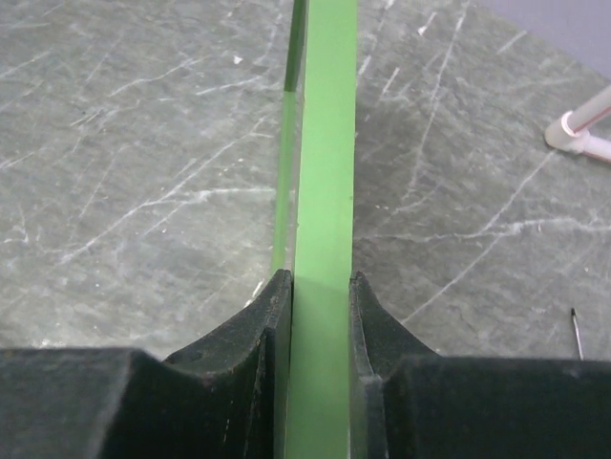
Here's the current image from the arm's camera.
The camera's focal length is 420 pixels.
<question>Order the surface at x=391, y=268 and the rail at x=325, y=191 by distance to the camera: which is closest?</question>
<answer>The nearer one is the rail at x=325, y=191.</answer>
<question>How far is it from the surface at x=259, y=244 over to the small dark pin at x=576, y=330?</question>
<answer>Best guess: 39.0 cm.</answer>
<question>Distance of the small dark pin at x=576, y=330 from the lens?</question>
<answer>Roughly 46.8 cm from the viewpoint.</answer>
